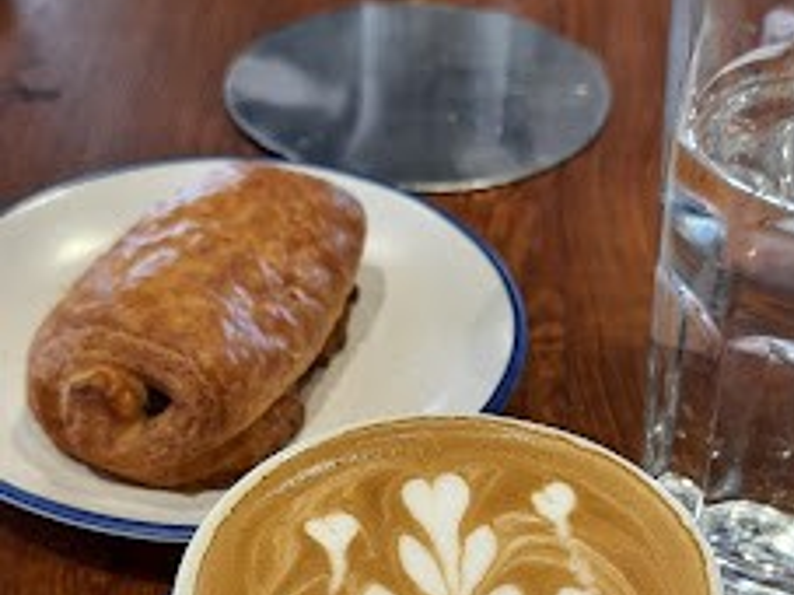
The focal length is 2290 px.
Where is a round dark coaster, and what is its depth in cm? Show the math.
Location: (417, 96)
Edge pixels: (225, 85), (610, 103)
Size in the image = √((610 - 225)² + (103 - 85)²) = 385 px
Actual size ≈ 11.3 cm
Distance = focal length × actual size / size in the image = 2290 × 11.3 / 385 = 67.2 cm
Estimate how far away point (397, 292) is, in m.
0.576
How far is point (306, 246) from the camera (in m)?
0.545
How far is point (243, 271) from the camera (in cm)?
53.1
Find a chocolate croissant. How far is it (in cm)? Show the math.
Location: (201, 330)
Edge pixels: (68, 453), (341, 190)
Size in the image = √((341 - 68)² + (453 - 190)²) = 379 px
Actual size ≈ 8.6 cm
Distance = focal length × actual size / size in the image = 2290 × 8.6 / 379 = 52.0 cm
